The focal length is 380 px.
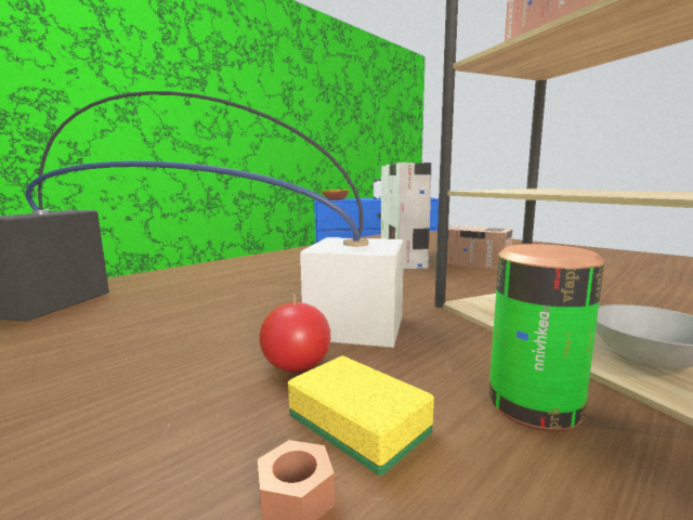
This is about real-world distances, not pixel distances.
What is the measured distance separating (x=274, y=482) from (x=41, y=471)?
0.15m

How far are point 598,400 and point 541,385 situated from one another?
8.6cm

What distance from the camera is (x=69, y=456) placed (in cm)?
24.8

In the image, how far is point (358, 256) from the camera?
0.39m

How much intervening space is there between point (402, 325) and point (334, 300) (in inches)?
4.19

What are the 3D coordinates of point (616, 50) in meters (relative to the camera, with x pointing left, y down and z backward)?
(-0.284, -0.220, -0.404)

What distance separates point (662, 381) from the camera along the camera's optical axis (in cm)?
31.9

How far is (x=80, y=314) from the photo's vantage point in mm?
515

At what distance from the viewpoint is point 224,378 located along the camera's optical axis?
344mm

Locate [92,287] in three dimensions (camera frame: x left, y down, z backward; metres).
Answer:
(0.384, 0.042, -0.582)

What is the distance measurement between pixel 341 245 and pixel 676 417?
318 mm

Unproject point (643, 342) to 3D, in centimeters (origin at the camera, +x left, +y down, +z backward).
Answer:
(-25.0, 7.0, -32.3)

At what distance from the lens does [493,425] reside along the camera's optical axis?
0.28 metres

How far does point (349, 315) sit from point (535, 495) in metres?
0.23

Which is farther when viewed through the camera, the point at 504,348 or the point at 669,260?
the point at 669,260

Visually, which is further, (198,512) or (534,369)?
(534,369)

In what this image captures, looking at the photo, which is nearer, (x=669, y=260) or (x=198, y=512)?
(x=198, y=512)

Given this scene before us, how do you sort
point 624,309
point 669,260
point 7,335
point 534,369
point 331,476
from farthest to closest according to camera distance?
point 669,260 → point 7,335 → point 624,309 → point 534,369 → point 331,476

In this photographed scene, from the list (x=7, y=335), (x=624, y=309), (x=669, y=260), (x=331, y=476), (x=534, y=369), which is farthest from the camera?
(x=669, y=260)

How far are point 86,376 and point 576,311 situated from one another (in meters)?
0.41

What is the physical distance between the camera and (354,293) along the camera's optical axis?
1.303 feet

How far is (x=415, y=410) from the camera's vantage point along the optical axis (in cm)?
24.6

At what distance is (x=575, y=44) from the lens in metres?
0.39
